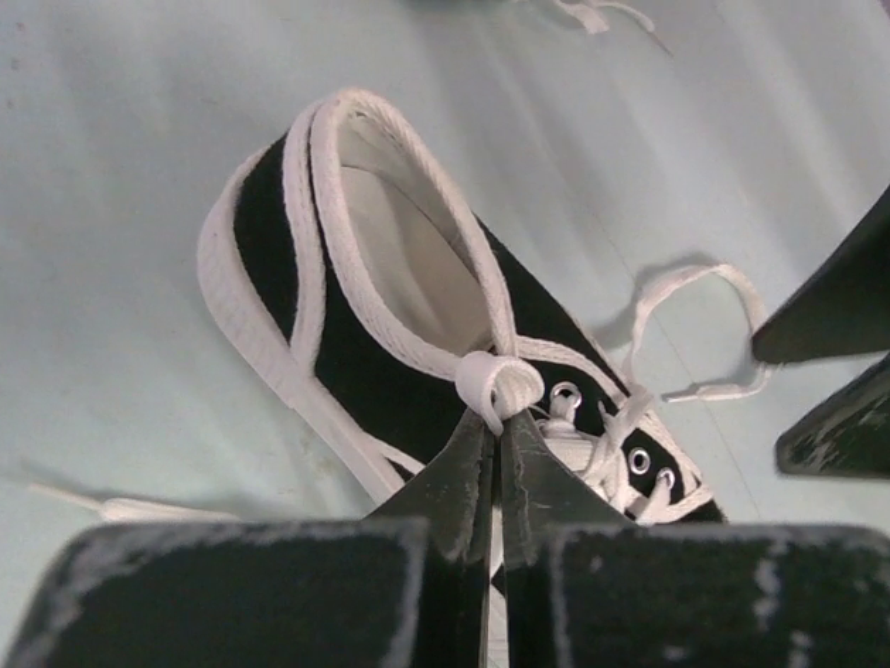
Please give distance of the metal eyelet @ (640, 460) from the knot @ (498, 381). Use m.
0.092 m

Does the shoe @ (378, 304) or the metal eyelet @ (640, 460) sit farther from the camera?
the metal eyelet

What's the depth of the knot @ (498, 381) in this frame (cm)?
12.6 cm

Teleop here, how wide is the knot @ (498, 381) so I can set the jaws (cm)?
1.6 cm

